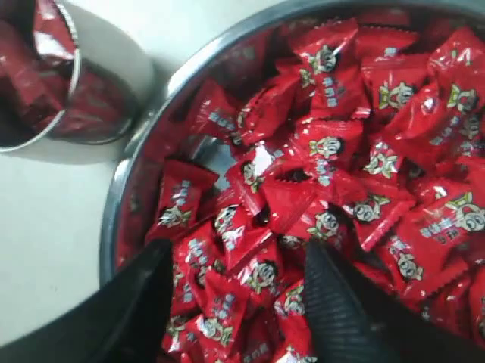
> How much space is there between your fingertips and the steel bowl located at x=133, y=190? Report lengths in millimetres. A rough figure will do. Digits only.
83
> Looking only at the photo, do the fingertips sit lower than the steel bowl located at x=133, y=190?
yes
